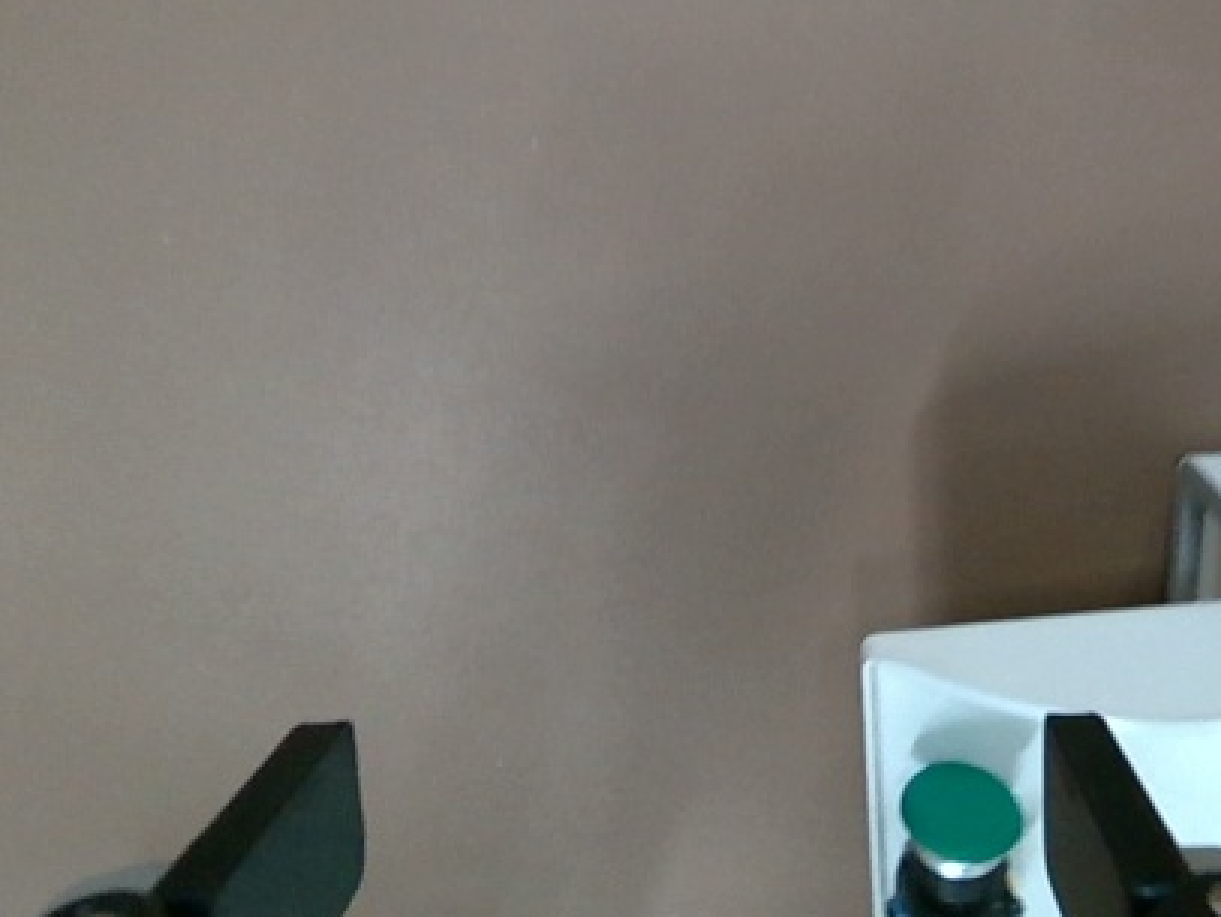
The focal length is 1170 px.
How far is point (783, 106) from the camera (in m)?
0.39
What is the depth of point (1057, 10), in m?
0.38
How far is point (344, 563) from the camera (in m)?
0.44
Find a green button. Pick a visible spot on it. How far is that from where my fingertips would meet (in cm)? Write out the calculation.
Where the fingertips would meet: at (700, 738), depth: about 16.4 cm
Green button: at (960, 813), depth: about 36.2 cm
Forward = object depth - fingertip depth = 36.2 - 16.4 = 19.8 cm
Right of the fingertips: about 6.8 cm
Down from the fingertips: about 9.6 cm
Distance = sqrt(forward^2 + right^2 + down^2) = sqrt(19.8^2 + 6.8^2 + 9.6^2) = 23.0 cm
